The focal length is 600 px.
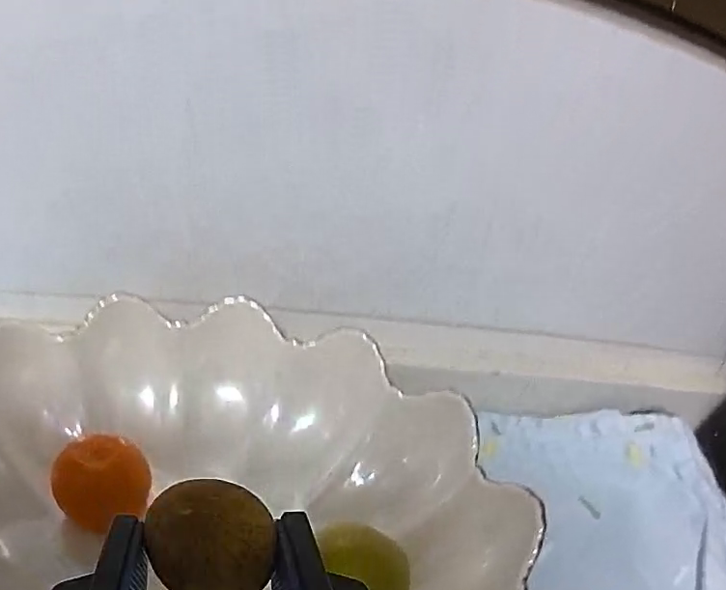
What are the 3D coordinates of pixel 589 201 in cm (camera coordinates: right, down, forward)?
(12.7, -5.3, 31.0)

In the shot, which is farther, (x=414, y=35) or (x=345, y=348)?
(x=345, y=348)

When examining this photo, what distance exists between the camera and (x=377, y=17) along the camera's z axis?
9.81 inches

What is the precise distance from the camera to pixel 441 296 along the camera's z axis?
0.33 m

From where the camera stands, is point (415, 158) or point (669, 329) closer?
point (415, 158)

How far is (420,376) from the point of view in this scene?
336 mm

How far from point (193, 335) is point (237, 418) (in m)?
0.05

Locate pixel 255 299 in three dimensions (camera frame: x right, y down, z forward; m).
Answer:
(-0.058, 0.003, 0.317)

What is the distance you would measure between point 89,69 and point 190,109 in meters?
0.05

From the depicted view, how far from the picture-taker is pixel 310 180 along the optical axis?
11.29 inches

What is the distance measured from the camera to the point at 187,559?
0.10 metres

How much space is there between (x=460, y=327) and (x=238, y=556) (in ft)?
0.86

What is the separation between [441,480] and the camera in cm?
24.9

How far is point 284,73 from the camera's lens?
25.7cm

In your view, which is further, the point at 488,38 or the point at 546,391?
the point at 546,391

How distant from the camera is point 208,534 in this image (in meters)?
0.10

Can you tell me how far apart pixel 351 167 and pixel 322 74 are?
0.05 metres

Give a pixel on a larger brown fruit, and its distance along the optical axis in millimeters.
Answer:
(212, 543), 96 millimeters
